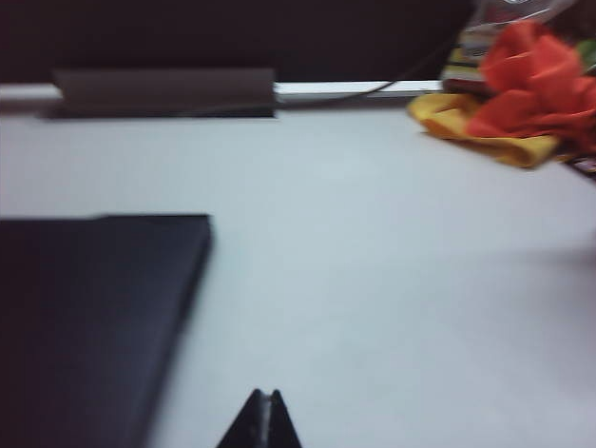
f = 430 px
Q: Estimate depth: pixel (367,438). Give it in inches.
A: 9
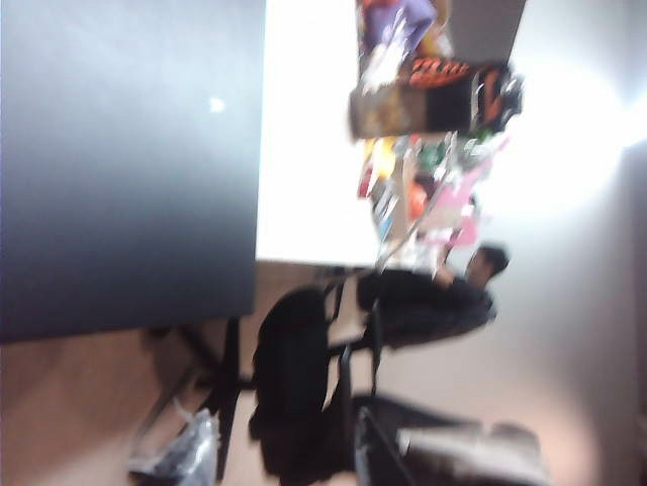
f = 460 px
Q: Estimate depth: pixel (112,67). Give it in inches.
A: 6
